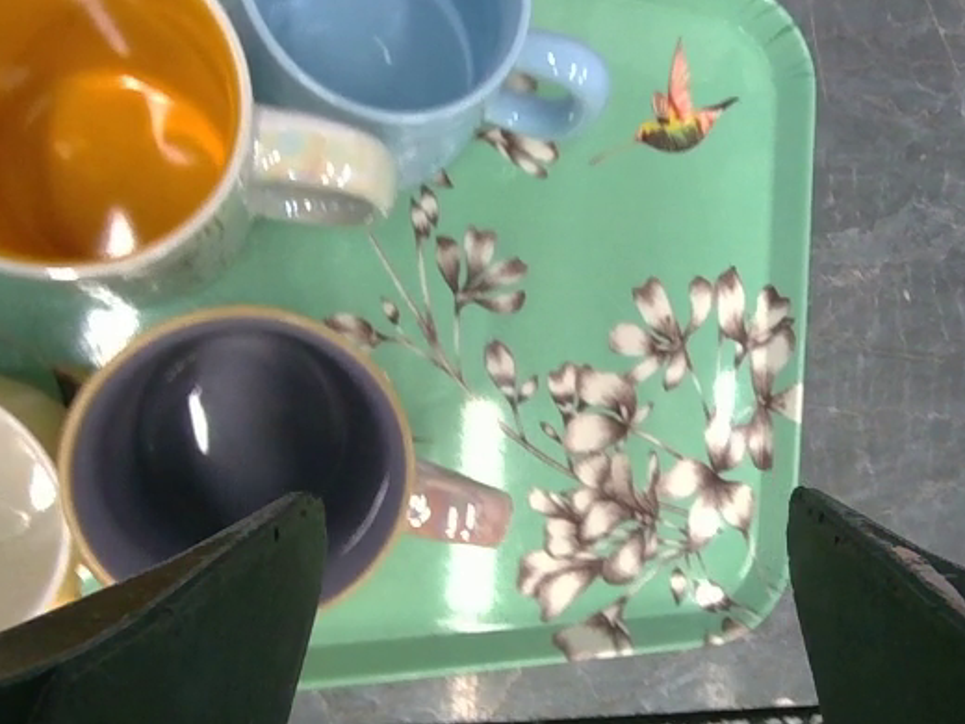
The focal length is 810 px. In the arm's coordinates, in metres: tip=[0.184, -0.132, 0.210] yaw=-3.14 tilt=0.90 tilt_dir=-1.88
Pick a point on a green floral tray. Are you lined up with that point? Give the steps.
Green floral tray: pixel (574, 305)
Spot straight below the gripper: (429, 459)
Error right in the image ≈ 0.085 m
Error up in the image ≈ 0.058 m
Image right, in the arm's axes = (cos(yaw), sin(yaw)) = (cos(-3.14), sin(-3.14)) = (-1.000, -0.002)
Image up, in the arm's axes = (-sin(yaw), cos(yaw)) = (0.002, -1.000)
Move = error right × image right + error up × image up = 0.085 × (-1.000, -0.002) + 0.058 × (0.002, -1.000) = (-0.085, -0.058) m
New position = tip + move = (0.184, -0.132) + (-0.085, -0.058) = (0.099, -0.190) m
Length of the move = √((-0.085)² + (-0.058)²) = 0.103 m
Lined up (within 0.02 m)? 0.103 ≥ 0.02, so no
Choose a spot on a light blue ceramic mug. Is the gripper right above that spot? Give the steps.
Light blue ceramic mug: pixel (388, 45)
Spot straight below the gripper: (429, 459)
Error right in the image ≈ 0.003 m
Error up in the image ≈ 0.158 m
Image right, in the arm's axes = (cos(yaw), sin(yaw)) = (cos(-3.14), sin(-3.14)) = (-1.000, -0.002)
Image up, in the arm's axes = (-sin(yaw), cos(yaw)) = (0.002, -1.000)
Move = error right × image right + error up × image up = 0.003 × (-1.000, -0.002) + 0.158 × (0.002, -1.000) = (-0.003, -0.158) m
New position = tip + move = (0.184, -0.132) + (-0.003, -0.158) = (0.181, -0.290) m
Length of the move = √((-0.003)² + (-0.158)²) = 0.158 m
Lined up (within 0.02 m)? 0.158 ≥ 0.02, so no
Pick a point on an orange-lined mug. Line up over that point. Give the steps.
Orange-lined mug: pixel (21, 93)
Spot straight below the gripper: (429, 459)
Error right in the image ≈ -0.119 m
Error up in the image ≈ 0.117 m
Image right, in the arm's axes = (cos(yaw), sin(yaw)) = (cos(-3.14), sin(-3.14)) = (-1.000, -0.002)
Image up, in the arm's axes = (-sin(yaw), cos(yaw)) = (0.002, -1.000)
Move = error right × image right + error up × image up = -0.119 × (-1.000, -0.002) + 0.117 × (0.002, -1.000) = (0.119, -0.117) m
New position = tip + move = (0.184, -0.132) + (0.119, -0.117) = (0.303, -0.249) m
Length of the move = √(0.119² + (-0.117)²) = 0.167 m
Lined up to begin with (within 0.02 m)? 0.167 ≥ 0.02, so no
